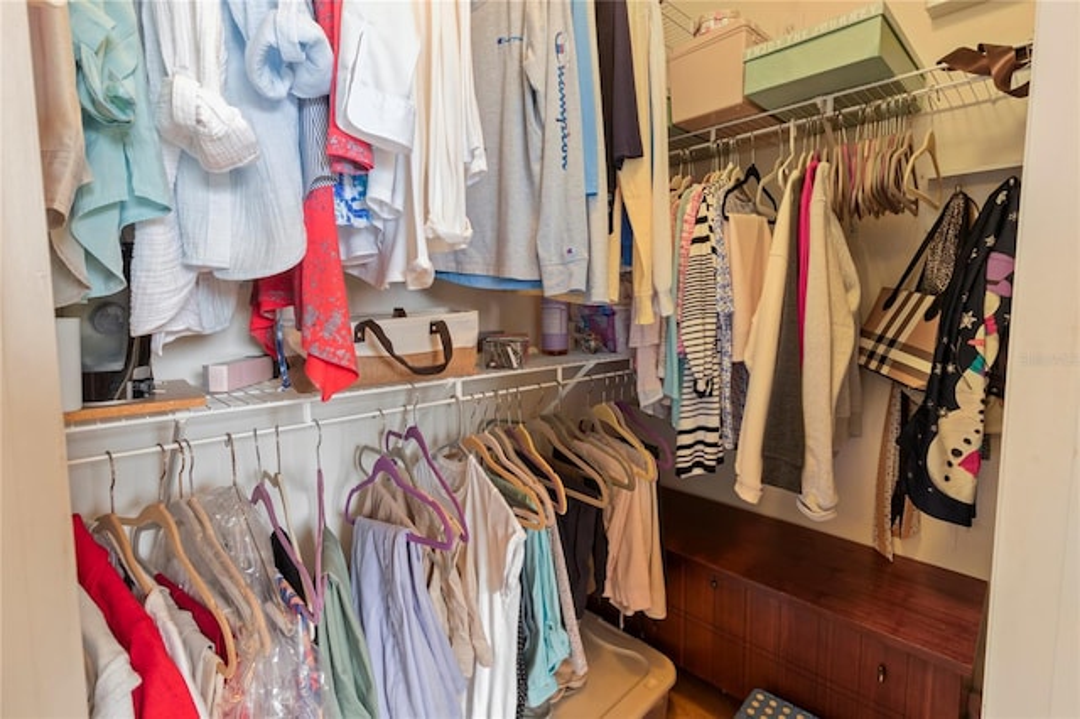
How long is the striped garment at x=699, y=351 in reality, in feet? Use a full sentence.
The physical length of the striped garment at x=699, y=351 comes to roughly 2.2 ft.
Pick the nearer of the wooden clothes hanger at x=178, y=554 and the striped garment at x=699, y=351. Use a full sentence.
Between the striped garment at x=699, y=351 and the wooden clothes hanger at x=178, y=554, the nearer to the camera turns out to be the wooden clothes hanger.
